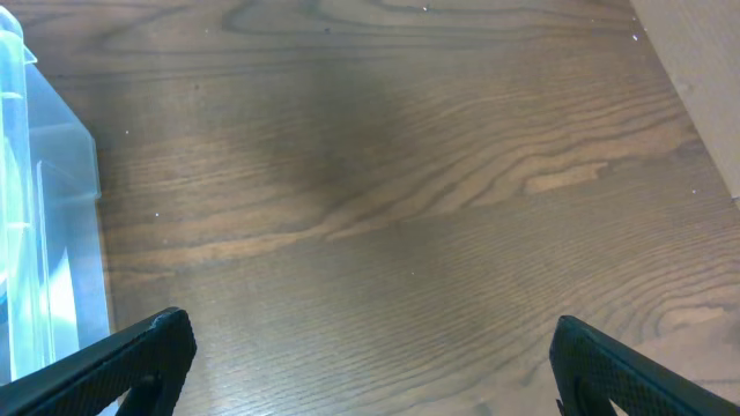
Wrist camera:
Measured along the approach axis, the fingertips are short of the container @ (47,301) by 9 cm.
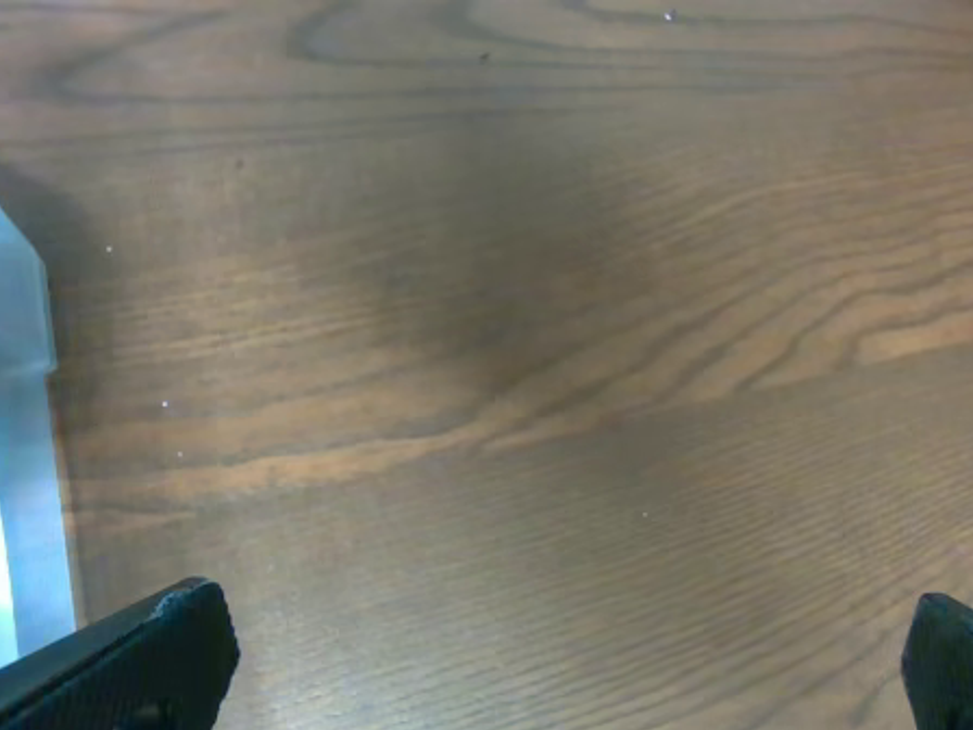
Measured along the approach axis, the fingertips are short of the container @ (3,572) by 17 cm.
